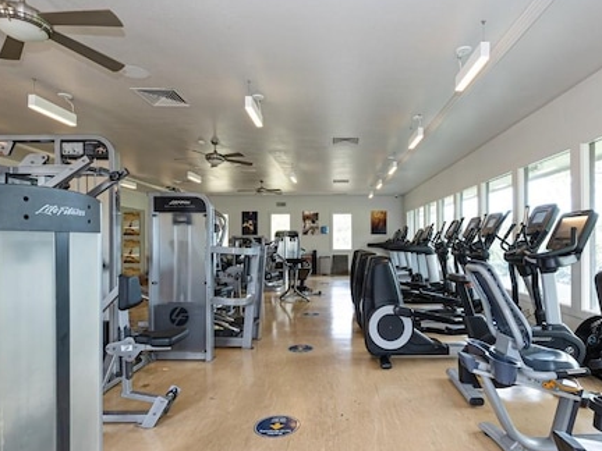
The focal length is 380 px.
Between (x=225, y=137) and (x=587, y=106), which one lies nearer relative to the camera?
(x=587, y=106)

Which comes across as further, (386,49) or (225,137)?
(225,137)

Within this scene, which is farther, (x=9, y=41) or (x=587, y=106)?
(x=587, y=106)

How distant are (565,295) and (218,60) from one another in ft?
15.9

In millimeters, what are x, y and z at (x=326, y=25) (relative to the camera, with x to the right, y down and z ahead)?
(242, -1671, 3330)

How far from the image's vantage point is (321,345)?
4.61 meters

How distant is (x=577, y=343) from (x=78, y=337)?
361 centimetres

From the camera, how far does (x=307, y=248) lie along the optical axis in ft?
48.5

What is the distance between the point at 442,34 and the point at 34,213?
3335 mm

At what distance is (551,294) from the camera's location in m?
3.26

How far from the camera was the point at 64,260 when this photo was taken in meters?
1.46

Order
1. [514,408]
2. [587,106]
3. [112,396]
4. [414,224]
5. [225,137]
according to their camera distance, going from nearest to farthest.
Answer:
[514,408] → [112,396] → [587,106] → [225,137] → [414,224]

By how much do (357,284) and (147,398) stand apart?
9.73 feet

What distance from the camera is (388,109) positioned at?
17.5ft

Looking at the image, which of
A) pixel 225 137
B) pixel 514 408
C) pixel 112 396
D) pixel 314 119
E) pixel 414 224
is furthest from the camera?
pixel 414 224

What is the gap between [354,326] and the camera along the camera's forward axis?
5550 millimetres

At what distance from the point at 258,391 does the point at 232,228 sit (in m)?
12.2

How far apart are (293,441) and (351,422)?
1.50ft

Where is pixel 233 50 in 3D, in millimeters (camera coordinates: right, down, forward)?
(-613, -1654, 3863)

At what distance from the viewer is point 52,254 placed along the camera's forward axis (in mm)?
1402

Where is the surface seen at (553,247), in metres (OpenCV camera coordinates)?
(2.25, 0.19, 3.16)

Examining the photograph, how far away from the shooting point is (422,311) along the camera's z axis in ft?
13.5

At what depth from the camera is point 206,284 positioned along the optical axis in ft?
13.9
